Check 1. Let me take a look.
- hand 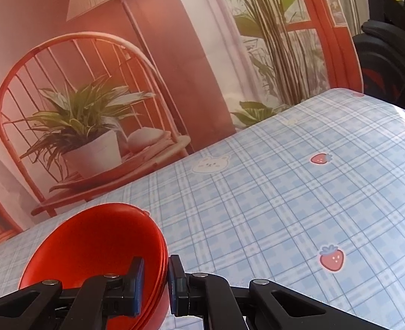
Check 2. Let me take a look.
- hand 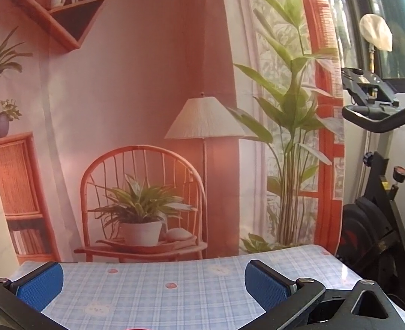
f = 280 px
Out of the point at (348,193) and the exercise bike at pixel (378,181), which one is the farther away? the point at (348,193)
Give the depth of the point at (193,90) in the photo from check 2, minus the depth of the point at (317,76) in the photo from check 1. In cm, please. 17.2 cm
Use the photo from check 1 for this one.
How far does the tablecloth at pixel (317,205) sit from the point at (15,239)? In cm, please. 59.2 cm
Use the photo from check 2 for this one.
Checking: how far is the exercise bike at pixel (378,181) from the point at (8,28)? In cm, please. 139.5 cm
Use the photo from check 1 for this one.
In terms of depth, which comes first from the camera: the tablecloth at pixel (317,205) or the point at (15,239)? the tablecloth at pixel (317,205)
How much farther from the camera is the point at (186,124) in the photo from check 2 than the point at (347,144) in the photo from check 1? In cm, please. 47.7 cm
